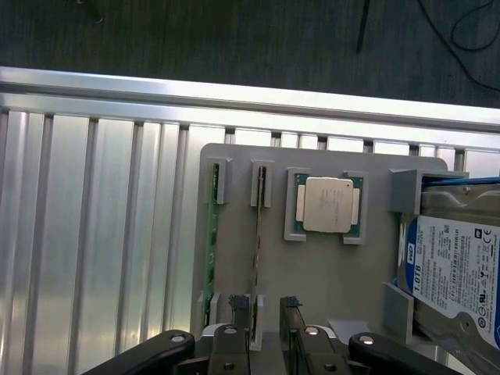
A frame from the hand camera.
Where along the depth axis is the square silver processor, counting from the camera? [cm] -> About 24.3 centimeters from the camera.
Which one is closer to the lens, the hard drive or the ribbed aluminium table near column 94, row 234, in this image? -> I'd say the hard drive.
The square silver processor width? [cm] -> My estimate is 3.8 centimeters.
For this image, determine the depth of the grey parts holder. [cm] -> Estimated at 25.6 centimeters.
